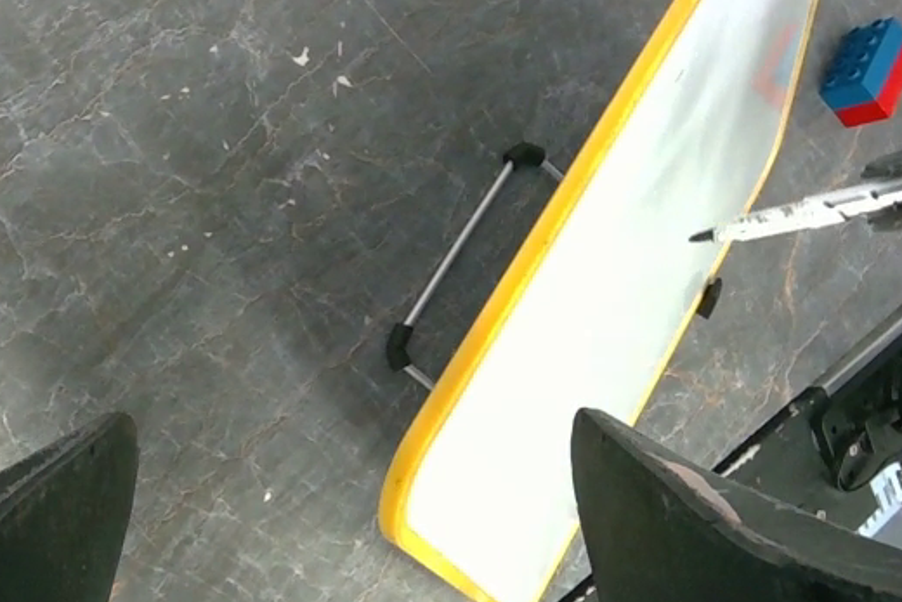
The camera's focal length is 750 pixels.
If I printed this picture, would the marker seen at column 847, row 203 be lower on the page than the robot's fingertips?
no
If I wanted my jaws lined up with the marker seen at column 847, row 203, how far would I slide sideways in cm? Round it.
15 cm to the right
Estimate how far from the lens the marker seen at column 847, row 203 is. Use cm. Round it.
23 cm
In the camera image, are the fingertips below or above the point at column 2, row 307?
below
